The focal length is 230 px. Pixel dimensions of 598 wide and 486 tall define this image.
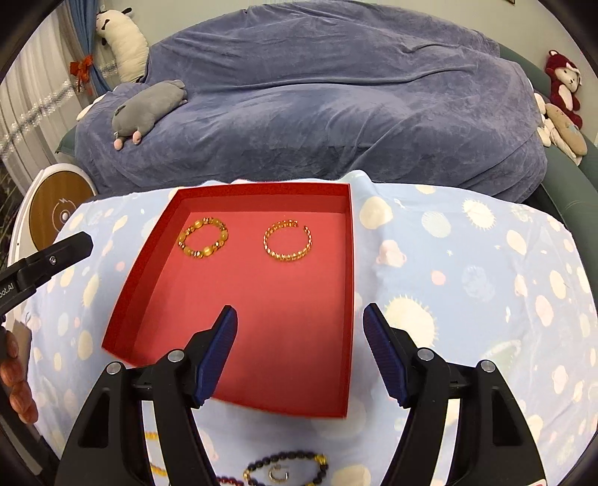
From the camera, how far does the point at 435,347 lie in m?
0.186

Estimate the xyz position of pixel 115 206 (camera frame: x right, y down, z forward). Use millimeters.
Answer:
(-403, -97, 379)

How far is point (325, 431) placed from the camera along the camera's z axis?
6.05 inches

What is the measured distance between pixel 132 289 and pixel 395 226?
318 millimetres

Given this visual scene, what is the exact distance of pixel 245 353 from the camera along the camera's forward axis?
0.202 metres

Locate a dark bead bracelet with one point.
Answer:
(295, 455)

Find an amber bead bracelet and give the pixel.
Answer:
(223,236)

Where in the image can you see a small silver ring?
[279, 475]

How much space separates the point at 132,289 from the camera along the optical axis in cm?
21.2

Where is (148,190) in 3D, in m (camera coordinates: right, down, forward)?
(-0.682, -0.276, 0.855)

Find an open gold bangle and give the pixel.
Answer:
(288, 257)

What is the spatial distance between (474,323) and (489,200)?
24.4cm

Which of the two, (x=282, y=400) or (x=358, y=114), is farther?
(x=358, y=114)

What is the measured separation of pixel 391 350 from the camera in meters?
0.080

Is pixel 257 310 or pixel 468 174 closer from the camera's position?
pixel 257 310

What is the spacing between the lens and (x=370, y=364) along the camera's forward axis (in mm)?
185

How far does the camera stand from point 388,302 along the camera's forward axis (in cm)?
20.9

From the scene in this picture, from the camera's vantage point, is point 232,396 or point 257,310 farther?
point 257,310

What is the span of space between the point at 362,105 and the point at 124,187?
3.518ft

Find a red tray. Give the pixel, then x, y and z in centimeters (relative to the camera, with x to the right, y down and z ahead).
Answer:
(262,189), at (-4.8, -7.8, 28.0)

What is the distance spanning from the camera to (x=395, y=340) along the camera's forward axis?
3.31 inches

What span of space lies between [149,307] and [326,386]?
8.72 inches
